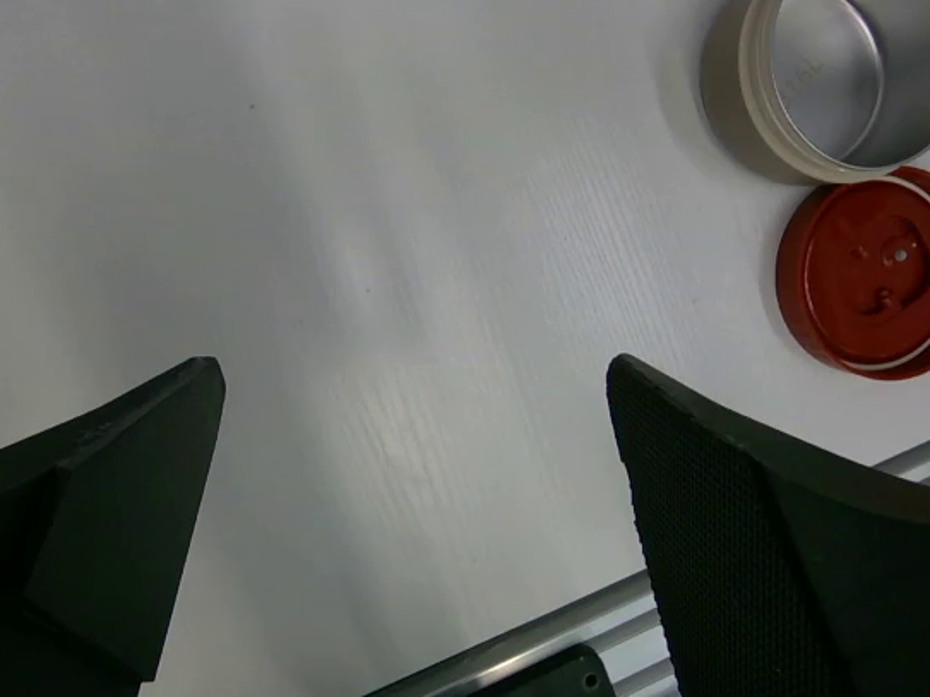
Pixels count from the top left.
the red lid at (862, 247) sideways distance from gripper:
25 cm to the right
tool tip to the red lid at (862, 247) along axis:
17 cm
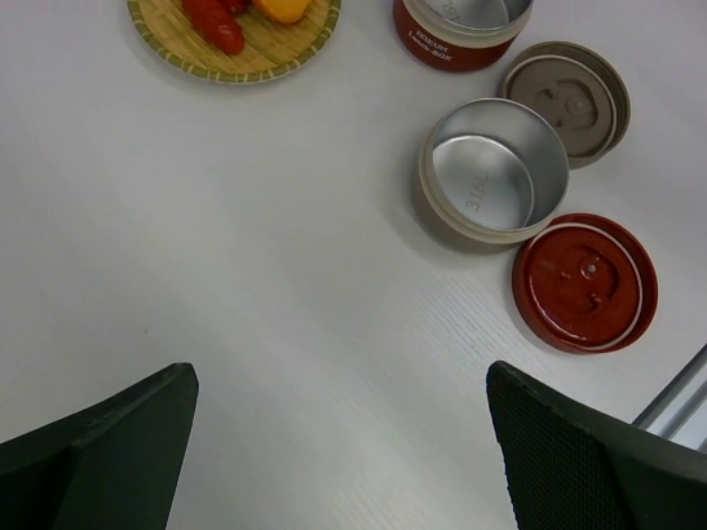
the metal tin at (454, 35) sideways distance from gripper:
9 cm to the right
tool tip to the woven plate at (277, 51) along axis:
36 cm
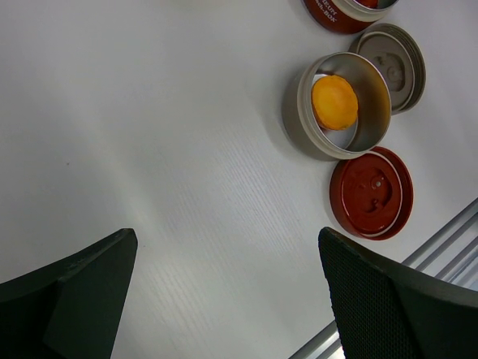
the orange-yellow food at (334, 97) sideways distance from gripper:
12 cm to the right
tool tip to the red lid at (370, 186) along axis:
19 cm
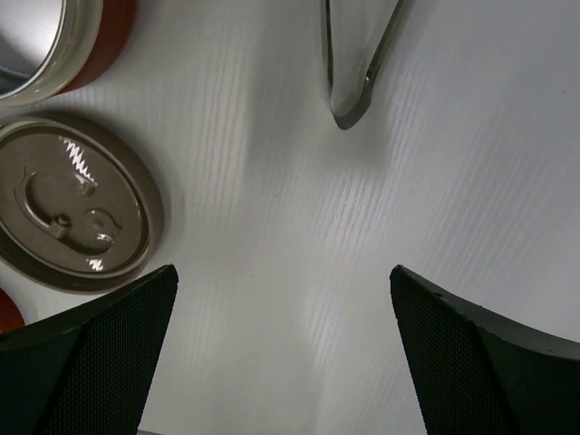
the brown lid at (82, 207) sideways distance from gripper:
12 cm to the left
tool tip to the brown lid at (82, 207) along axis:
7 cm
